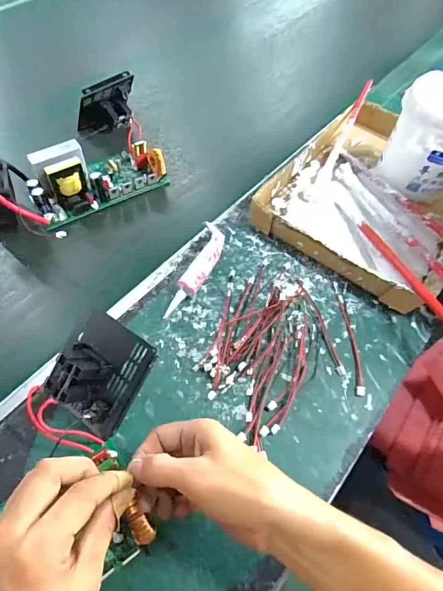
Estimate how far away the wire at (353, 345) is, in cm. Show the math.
Edge pixels: (342, 295), (362, 397)
Actual span: about 11.2 cm
Apparent span = sqrt((362 - 342)^2 + (397 - 295)^2) = 104 px
Focal length: about 380 px
Depth = focal length * actual span / apparent span = 380 * 11.2 / 104 = 40.9 cm
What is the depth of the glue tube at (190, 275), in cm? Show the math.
Edge pixels: (212, 222), (166, 318)
Actual span: about 12.2 cm
Apparent span = sqrt((212 - 166)^2 + (318 - 222)^2) = 106 px
Depth = focal length * actual span / apparent span = 380 * 12.2 / 106 = 43.7 cm
